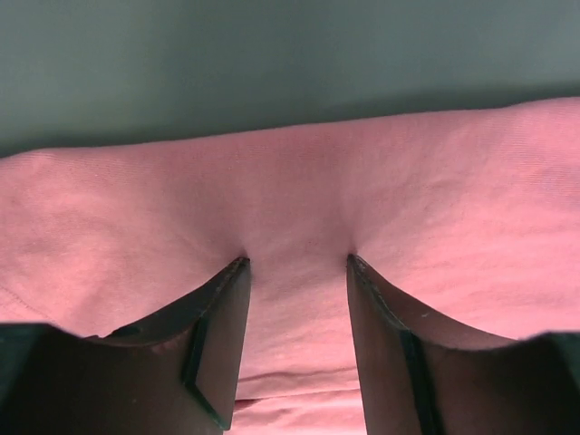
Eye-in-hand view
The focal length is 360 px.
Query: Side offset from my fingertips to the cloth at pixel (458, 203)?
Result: For the cloth at pixel (458, 203): 0.061 m right.
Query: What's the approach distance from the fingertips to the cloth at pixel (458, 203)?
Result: Approx. 0.009 m.
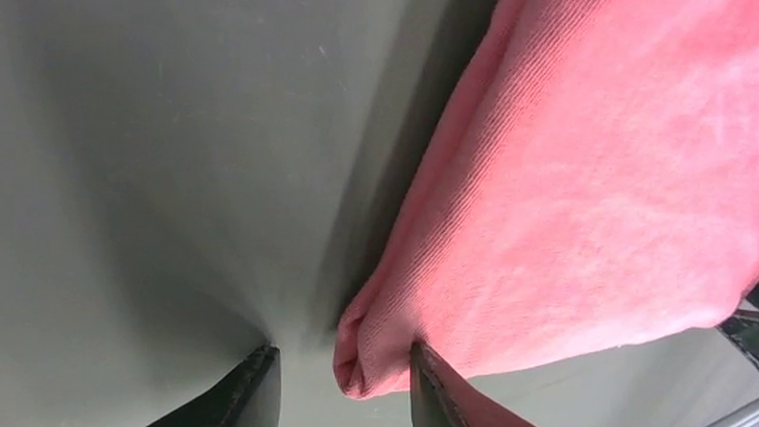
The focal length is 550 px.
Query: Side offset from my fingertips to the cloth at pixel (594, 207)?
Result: For the cloth at pixel (594, 207): 0.070 m right.
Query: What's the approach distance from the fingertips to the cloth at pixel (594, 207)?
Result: Approx. 0.035 m.
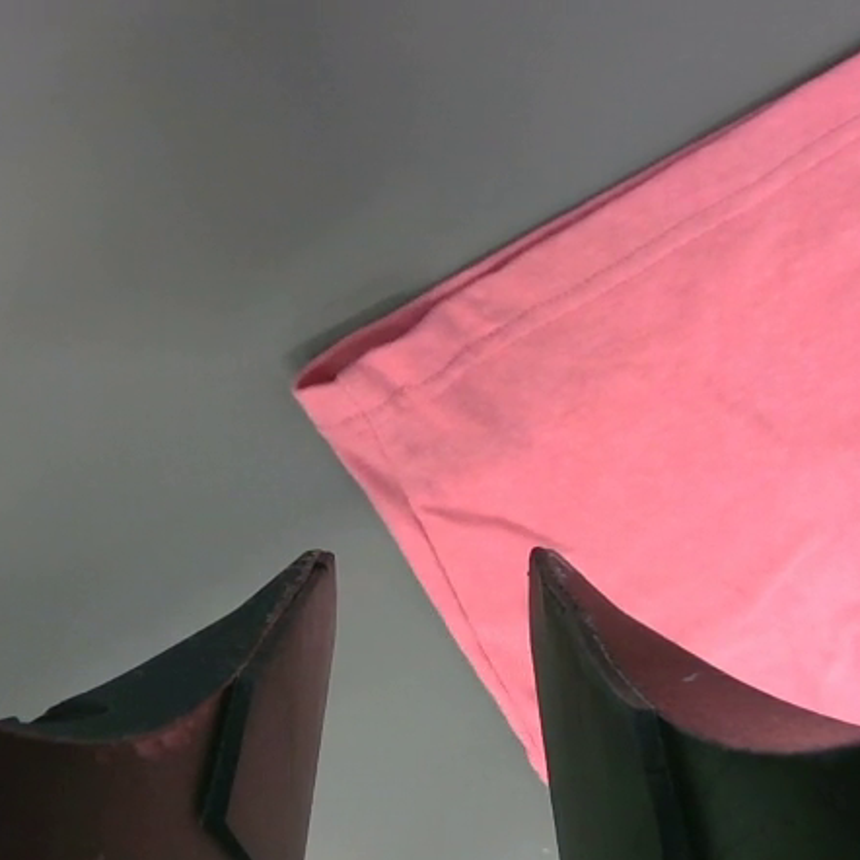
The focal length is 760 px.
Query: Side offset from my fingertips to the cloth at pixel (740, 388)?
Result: For the cloth at pixel (740, 388): 0.092 m right.
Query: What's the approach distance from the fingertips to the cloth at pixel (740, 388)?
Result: Approx. 0.082 m.
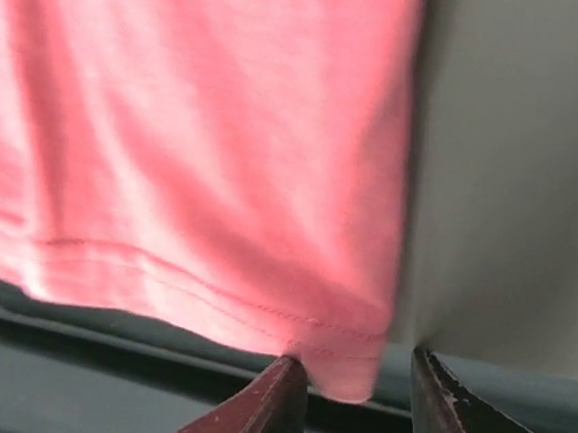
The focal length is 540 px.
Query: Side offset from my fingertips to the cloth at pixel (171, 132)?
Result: For the cloth at pixel (171, 132): 0.045 m left.
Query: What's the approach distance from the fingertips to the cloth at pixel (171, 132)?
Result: Approx. 0.032 m.
